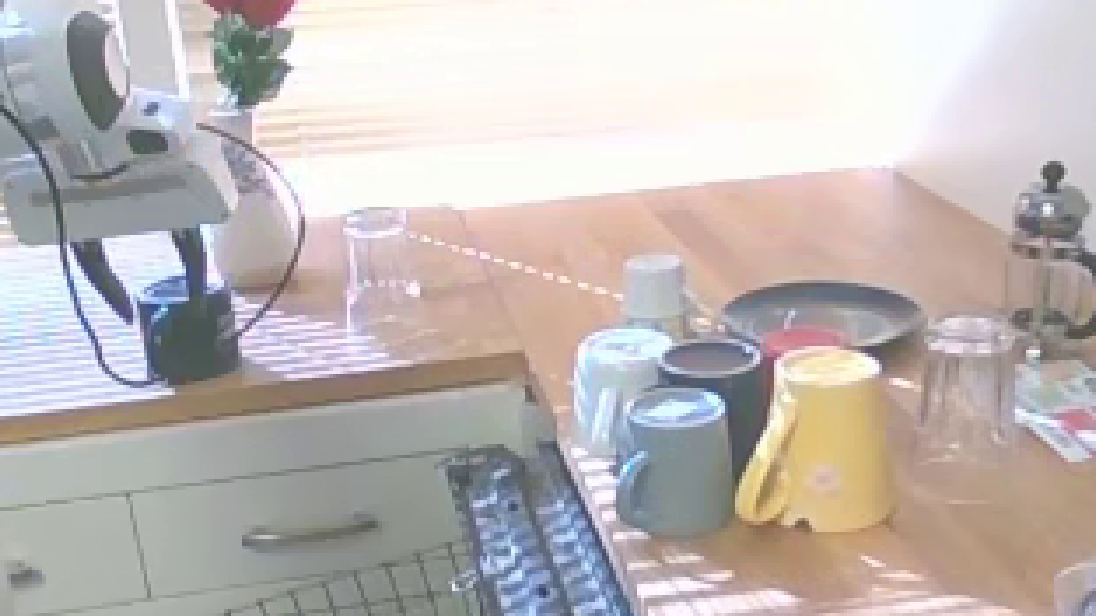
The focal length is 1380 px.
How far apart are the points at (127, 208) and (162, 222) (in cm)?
3.1
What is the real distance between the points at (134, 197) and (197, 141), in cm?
7.5
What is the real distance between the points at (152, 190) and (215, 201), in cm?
5.4
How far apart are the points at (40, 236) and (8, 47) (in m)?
0.244
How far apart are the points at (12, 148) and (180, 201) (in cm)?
17.3
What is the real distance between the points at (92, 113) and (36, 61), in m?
0.052
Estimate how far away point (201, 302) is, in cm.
125.1
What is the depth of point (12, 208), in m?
1.187
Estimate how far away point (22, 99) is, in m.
0.996
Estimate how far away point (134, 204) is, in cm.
117.9
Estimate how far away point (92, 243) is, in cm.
121.3
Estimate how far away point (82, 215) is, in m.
1.188
